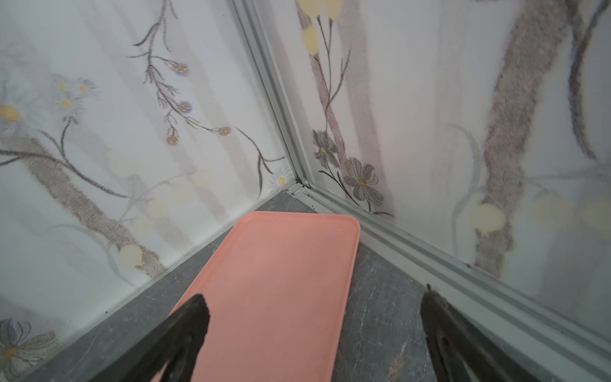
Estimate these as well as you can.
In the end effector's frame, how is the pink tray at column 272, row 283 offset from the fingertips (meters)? 0.06 m to the left, 0.20 m down, 0.18 m forward.
